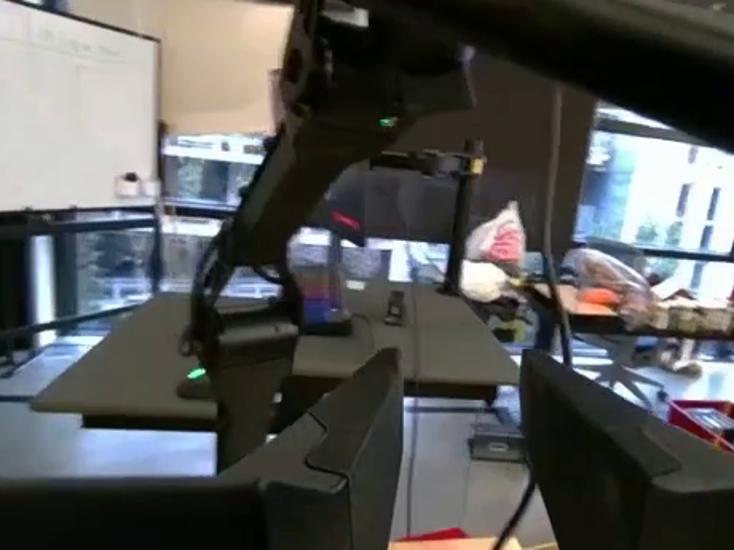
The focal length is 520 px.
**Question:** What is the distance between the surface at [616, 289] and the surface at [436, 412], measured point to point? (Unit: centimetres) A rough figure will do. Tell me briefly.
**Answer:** Straight-line distance, the surface at [616, 289] to the surface at [436, 412]: 117 cm.

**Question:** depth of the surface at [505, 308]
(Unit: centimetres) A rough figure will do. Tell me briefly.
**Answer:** From the lens, the surface at [505, 308] is about 287 cm away.

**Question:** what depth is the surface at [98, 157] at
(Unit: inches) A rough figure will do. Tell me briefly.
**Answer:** From where the picture was taken, the surface at [98, 157] is about 103 in away.

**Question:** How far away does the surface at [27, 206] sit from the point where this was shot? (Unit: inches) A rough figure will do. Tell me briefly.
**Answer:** The distance from the camera to the surface at [27, 206] is 95 in.

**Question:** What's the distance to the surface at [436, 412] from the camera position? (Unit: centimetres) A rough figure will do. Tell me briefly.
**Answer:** The distance from the camera to the surface at [436, 412] is 278 cm.

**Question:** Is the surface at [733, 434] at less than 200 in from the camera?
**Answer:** yes

